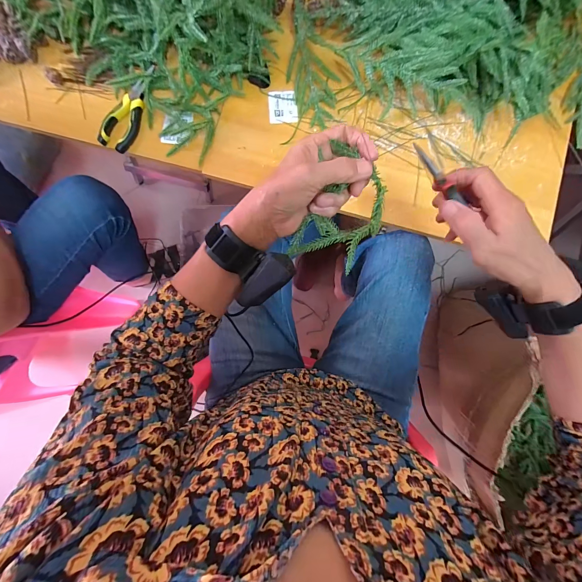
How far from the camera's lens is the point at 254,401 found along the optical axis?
28.8 centimetres

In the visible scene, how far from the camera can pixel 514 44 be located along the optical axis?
41.5 centimetres

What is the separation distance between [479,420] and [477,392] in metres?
0.063

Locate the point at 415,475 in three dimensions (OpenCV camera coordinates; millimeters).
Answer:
(106, 157, 235)

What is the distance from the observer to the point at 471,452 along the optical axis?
20.49 inches

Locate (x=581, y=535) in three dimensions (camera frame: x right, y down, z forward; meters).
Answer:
(0.230, 0.193, 0.218)

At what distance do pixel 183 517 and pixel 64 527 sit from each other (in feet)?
0.197

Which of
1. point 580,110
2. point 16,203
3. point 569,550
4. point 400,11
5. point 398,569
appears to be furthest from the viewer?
point 16,203

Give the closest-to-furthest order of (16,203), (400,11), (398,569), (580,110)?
(398,569), (400,11), (580,110), (16,203)

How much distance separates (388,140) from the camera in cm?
47.7

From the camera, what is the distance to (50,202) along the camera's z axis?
1.630 feet

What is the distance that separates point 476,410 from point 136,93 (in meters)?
0.855

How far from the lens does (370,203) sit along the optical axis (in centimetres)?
48.7

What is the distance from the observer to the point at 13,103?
18.16 inches

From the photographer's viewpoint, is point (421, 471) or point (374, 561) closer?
point (374, 561)

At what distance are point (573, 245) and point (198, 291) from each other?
1238mm

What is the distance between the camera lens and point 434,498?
0.720 ft

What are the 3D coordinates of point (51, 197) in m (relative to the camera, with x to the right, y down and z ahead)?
(-0.435, -0.170, 0.501)

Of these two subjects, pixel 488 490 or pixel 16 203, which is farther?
pixel 16 203

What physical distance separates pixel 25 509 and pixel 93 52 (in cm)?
63.9

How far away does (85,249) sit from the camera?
21.10 inches

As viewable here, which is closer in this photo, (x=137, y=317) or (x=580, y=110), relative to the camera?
(x=137, y=317)

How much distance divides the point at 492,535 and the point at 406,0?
0.654 meters
